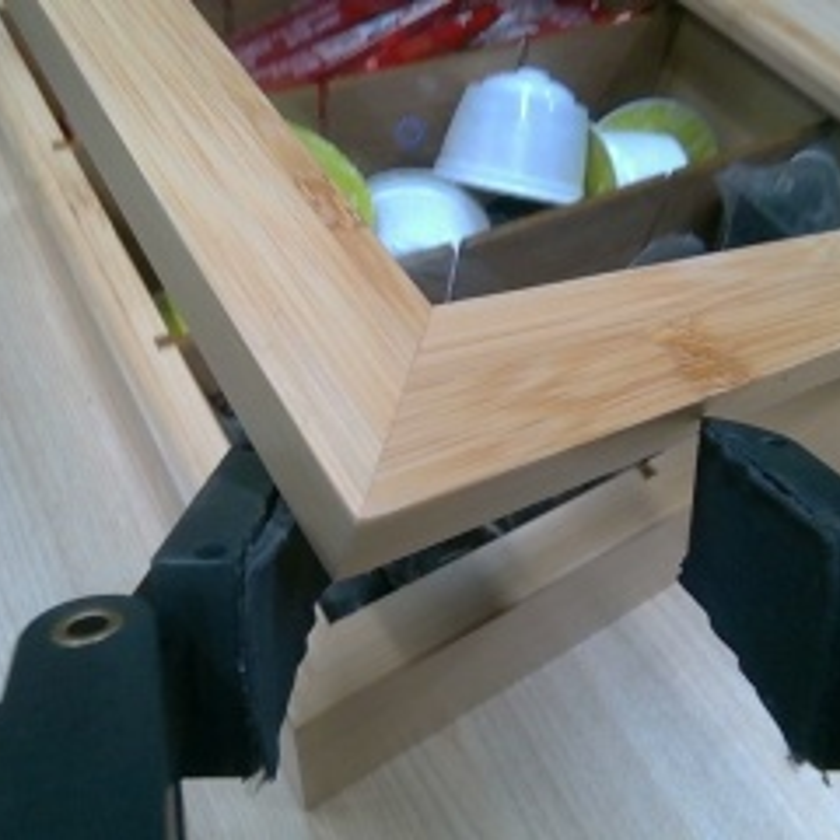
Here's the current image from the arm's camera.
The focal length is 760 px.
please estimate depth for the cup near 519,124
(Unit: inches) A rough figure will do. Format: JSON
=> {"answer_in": 8}
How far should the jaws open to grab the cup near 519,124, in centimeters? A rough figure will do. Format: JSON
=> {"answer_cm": 4}
